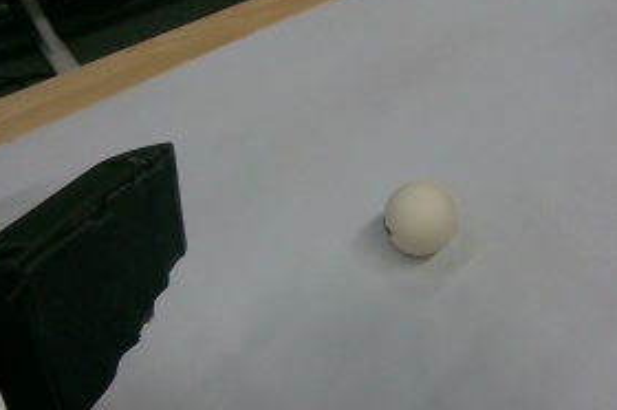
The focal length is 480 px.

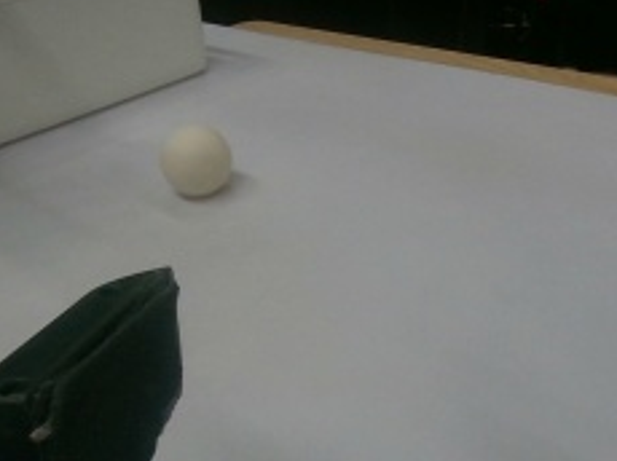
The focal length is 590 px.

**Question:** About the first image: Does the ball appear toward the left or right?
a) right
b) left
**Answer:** a) right

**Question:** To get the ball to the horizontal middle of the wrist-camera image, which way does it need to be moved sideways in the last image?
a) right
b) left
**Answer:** a) right

